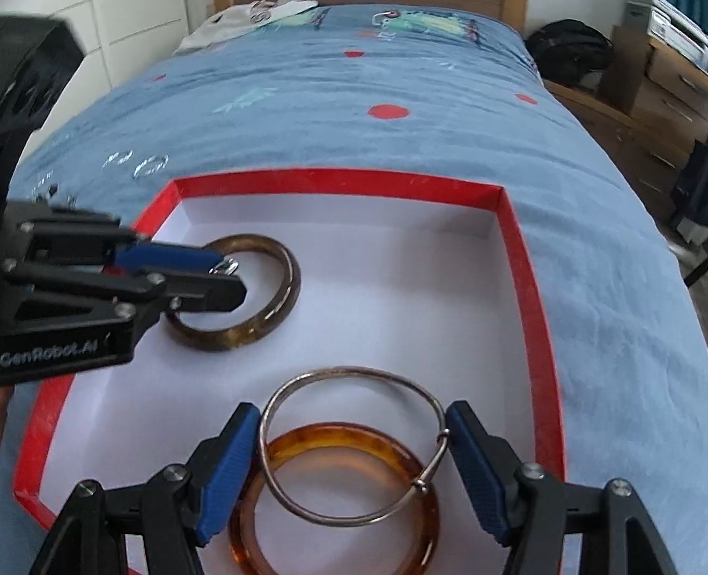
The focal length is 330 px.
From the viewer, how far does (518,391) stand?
113mm

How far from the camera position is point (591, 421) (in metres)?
0.110

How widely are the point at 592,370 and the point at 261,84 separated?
53.5 cm

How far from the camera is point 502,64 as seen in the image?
2.220 feet

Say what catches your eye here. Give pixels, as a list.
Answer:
- thin silver hoop bangle [353, 377]

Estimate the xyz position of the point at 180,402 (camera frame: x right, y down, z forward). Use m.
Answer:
(-0.079, 0.050, 0.128)

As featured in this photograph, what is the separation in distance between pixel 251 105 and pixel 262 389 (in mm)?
371

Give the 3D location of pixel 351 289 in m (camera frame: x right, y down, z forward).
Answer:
(-0.001, 0.001, 0.166)

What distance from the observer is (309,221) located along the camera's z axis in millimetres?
199

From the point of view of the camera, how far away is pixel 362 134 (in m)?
0.282

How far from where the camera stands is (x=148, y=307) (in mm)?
98

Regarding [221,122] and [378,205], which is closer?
[378,205]

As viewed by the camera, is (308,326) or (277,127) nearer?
(308,326)

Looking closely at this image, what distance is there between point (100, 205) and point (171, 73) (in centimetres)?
67.9

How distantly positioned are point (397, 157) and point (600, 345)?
19.6 centimetres

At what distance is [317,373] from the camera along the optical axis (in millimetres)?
133

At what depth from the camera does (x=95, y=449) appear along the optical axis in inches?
4.32
